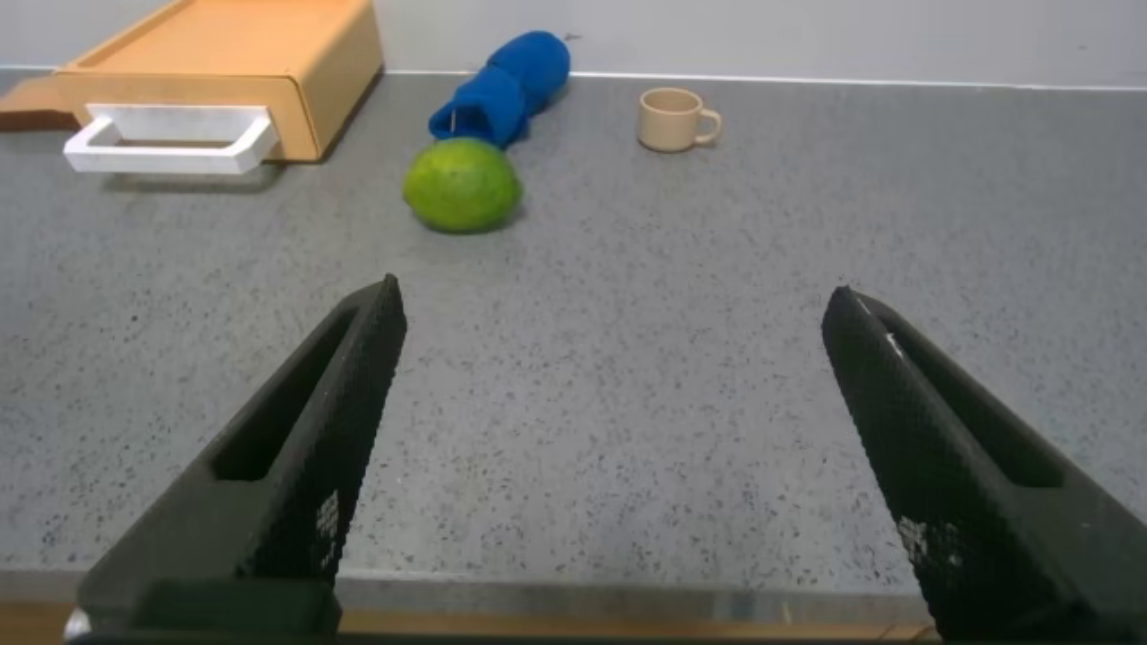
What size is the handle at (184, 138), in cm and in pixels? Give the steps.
Physical size ≈ 15.6 cm
Edges: (72, 137), (278, 140)
Size in pixels = √((278 - 72)² + (140 - 137)²) = 206 px
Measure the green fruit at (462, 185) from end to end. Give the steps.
Physical size ≈ 8.2 cm
Edges: (404, 185), (520, 185)
Size in pixels = 520 - 404 = 116 px
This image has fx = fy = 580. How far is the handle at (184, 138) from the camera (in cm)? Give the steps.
Depth = focal length · physical size / size in pixels = 580 · 15.6 / 206 = 43.9 cm
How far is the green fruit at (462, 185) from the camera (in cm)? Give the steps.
Depth = focal length · physical size / size in pixels = 580 · 8.2 / 116 = 41.0 cm
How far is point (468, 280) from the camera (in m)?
0.40
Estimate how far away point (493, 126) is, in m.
0.50
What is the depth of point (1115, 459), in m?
0.30
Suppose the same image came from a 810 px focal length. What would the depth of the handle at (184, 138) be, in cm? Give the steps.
Depth = focal length · physical size / size in pixels = 810 · 15.6 / 206 = 61.3 cm
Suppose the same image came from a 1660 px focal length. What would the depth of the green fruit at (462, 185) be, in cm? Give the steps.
Depth = focal length · physical size / size in pixels = 1660 · 8.2 / 116 = 117.3 cm
